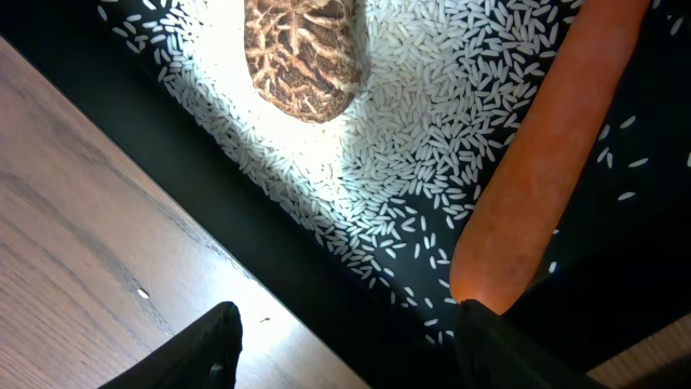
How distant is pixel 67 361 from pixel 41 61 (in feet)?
0.575

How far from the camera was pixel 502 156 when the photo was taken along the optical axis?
14.7 centimetres

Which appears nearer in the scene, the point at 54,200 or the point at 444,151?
the point at 444,151

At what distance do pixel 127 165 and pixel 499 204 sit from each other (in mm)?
165

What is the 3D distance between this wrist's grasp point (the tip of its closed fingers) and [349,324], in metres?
0.056

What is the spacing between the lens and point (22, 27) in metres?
0.118

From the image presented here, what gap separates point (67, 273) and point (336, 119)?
0.166 metres

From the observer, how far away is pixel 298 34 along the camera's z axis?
11.7 centimetres

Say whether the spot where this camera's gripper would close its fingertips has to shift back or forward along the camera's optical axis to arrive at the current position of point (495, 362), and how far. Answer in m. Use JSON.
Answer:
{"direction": "back", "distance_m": 0.023}

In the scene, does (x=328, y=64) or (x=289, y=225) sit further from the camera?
(x=289, y=225)

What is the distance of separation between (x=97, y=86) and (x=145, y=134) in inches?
0.91

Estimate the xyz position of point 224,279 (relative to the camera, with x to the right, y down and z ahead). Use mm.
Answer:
(-63, 43, 178)

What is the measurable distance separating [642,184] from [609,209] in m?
0.016

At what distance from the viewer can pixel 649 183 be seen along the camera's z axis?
145 mm

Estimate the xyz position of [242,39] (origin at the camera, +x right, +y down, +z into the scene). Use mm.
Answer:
(-43, -63, 141)

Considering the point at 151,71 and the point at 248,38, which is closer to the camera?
the point at 248,38

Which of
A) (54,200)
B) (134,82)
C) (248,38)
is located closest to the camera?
(248,38)

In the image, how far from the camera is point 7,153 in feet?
0.553

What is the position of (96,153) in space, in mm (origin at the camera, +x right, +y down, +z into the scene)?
(-119, -20, 164)

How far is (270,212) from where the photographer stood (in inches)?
6.23

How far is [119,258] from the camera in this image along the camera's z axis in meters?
0.179

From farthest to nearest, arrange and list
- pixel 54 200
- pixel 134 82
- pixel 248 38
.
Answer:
pixel 54 200 → pixel 134 82 → pixel 248 38

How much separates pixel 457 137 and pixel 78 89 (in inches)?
5.57

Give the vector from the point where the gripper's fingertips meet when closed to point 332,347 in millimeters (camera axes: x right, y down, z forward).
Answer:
(-5, 23, 35)

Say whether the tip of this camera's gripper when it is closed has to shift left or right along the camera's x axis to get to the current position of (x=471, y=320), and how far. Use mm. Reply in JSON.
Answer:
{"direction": "right", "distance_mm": 31}

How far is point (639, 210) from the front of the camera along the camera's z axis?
148mm

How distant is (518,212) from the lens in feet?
0.416
